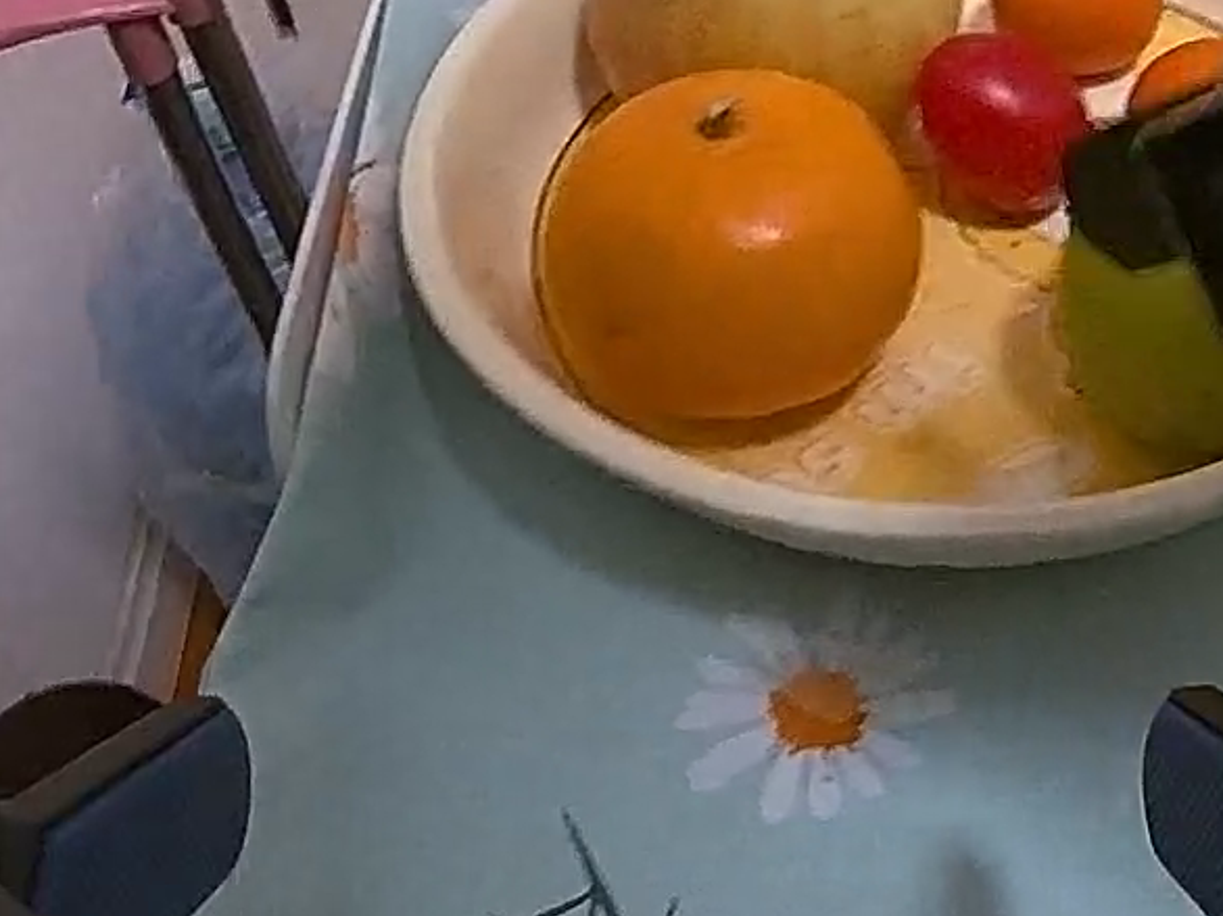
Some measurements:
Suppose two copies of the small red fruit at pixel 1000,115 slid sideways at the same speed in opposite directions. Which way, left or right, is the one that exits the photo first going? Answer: right
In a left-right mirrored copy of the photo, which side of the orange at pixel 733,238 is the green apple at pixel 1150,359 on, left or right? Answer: left
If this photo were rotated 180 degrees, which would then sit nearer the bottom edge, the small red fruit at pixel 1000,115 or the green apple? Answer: the small red fruit
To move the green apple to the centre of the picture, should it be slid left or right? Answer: left
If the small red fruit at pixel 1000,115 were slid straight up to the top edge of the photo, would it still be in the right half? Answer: yes
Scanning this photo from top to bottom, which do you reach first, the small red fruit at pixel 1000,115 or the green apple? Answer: the small red fruit
